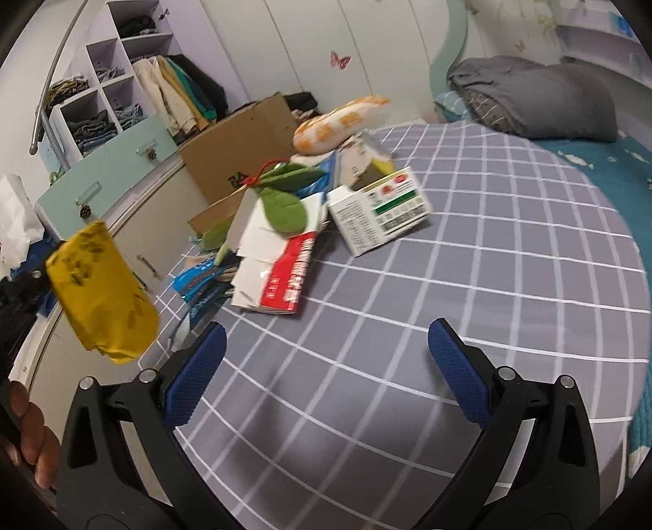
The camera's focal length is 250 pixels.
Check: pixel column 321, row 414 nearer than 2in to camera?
Nope.
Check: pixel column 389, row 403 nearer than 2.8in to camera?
Nope.
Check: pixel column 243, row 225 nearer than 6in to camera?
Nope.
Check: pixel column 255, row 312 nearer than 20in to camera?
Yep.
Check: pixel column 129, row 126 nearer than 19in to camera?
Nope.
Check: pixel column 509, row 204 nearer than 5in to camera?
Nope.
